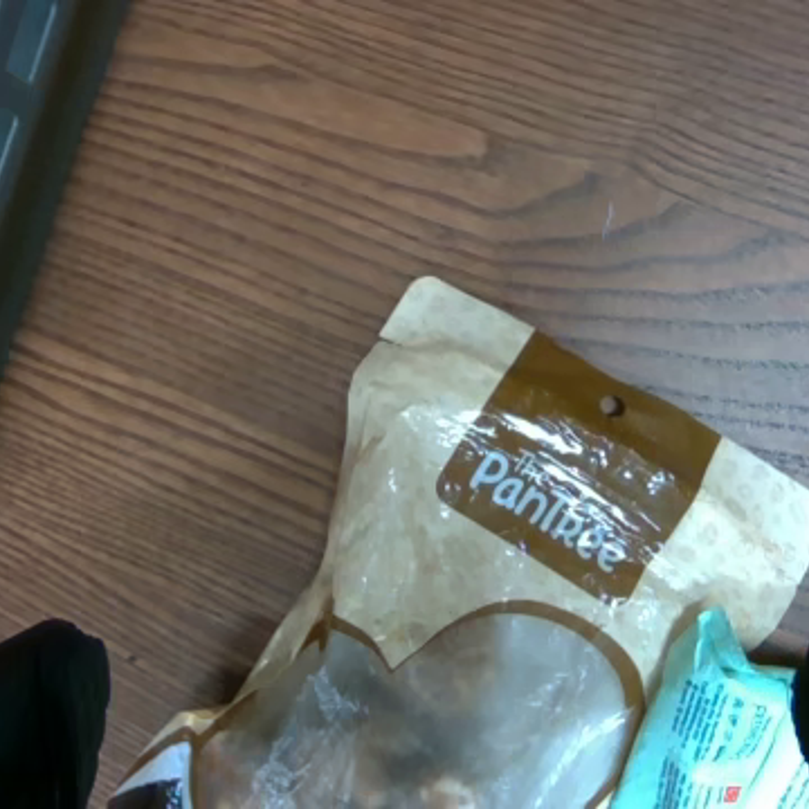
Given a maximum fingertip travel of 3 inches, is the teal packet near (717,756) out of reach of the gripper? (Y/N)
Y

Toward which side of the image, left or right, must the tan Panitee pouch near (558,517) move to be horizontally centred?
left

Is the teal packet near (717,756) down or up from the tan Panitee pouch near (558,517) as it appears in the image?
down

